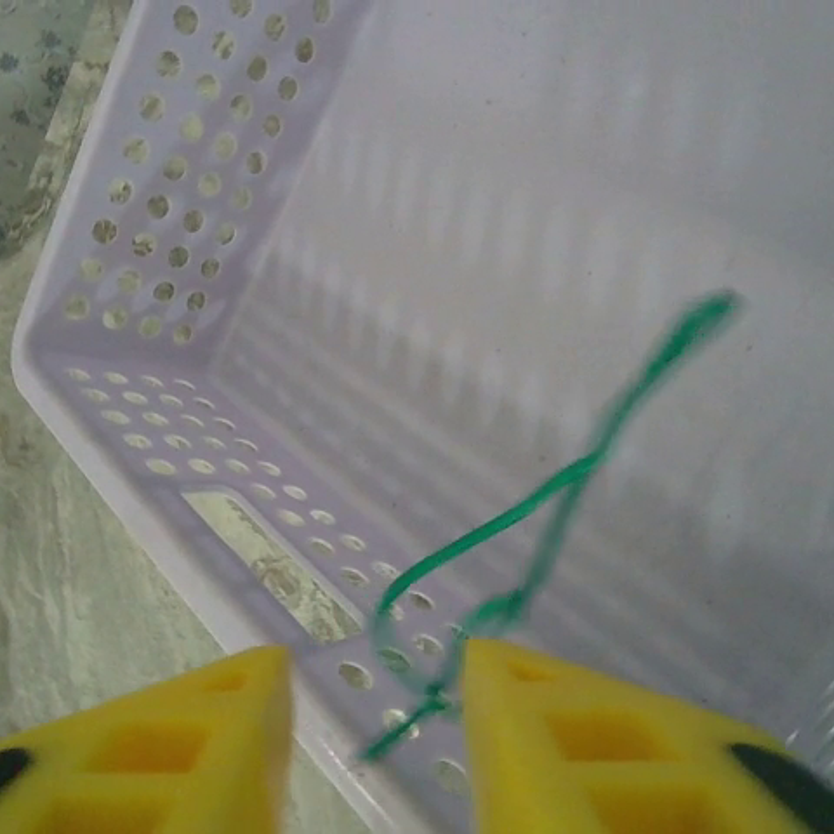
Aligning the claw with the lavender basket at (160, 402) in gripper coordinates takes 8 cm to the left and 3 cm down.
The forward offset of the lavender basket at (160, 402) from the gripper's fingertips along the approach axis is 16 cm.
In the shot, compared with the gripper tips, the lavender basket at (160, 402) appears higher.
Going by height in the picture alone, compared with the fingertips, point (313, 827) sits lower.
